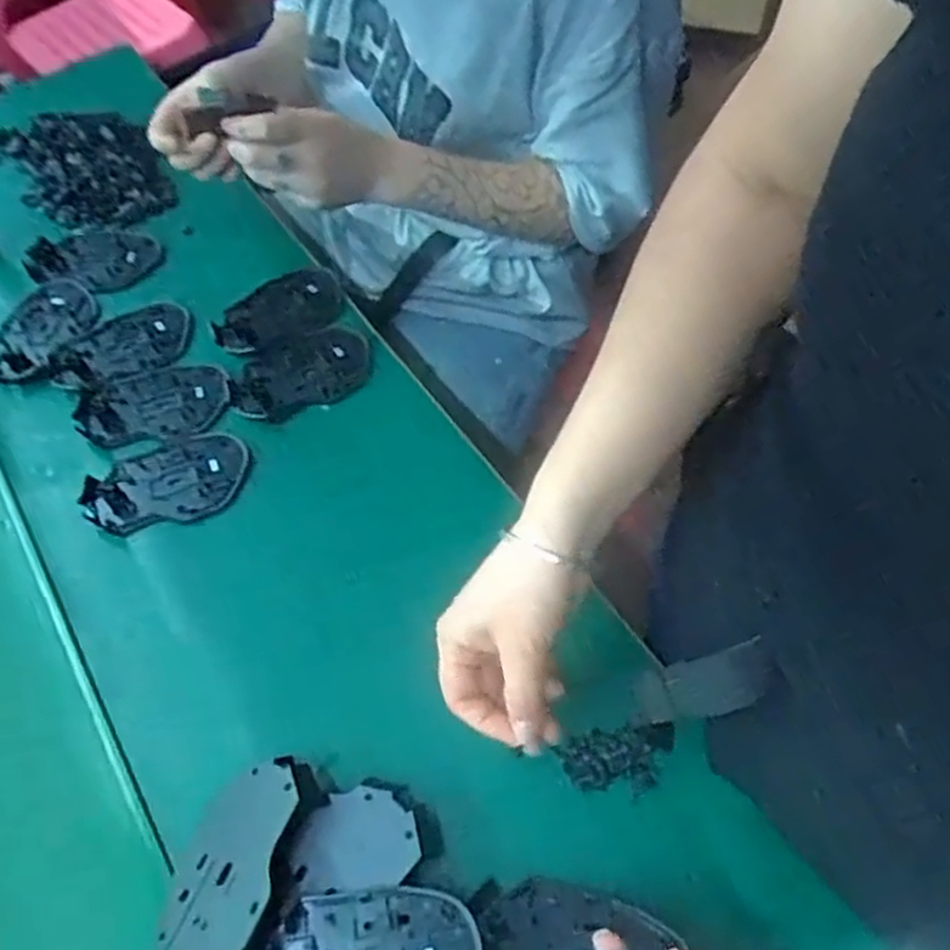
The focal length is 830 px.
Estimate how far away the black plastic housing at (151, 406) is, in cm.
65.0
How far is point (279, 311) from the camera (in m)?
0.695
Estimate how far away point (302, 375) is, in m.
0.654
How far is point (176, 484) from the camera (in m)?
0.599
